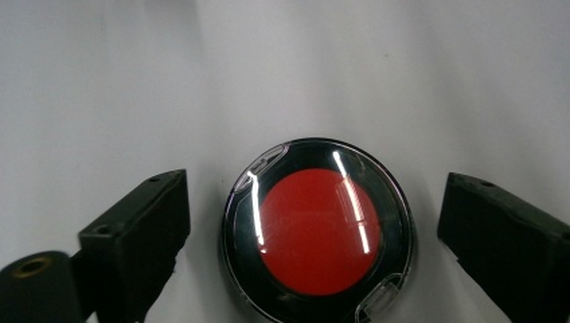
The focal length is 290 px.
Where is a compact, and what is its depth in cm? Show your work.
Pixel: (319, 236)
Endpoints: (222, 228), (413, 232)
Size in the image = √((413 - 222)² + (232 - 228)²) = 191 px
Actual size ≈ 6.2 cm
Depth = focal length × actual size / size in the image = 290 × 6.2 / 191 = 9.4 cm
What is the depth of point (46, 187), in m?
0.111
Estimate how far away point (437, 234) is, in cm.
9.9
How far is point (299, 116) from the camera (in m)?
0.116
